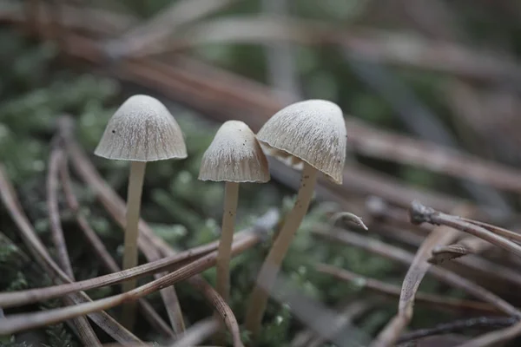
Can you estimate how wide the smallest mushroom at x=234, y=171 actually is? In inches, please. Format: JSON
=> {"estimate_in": 0.5}
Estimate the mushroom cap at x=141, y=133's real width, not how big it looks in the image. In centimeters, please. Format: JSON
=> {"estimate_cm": 1.3}
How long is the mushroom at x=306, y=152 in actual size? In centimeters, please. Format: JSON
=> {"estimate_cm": 4.0}
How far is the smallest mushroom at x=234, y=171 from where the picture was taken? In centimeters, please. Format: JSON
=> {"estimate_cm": 11.8}
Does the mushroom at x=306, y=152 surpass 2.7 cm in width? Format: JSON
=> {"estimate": false}
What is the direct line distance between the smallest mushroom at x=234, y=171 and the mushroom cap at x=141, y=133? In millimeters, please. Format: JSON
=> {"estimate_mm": 16}
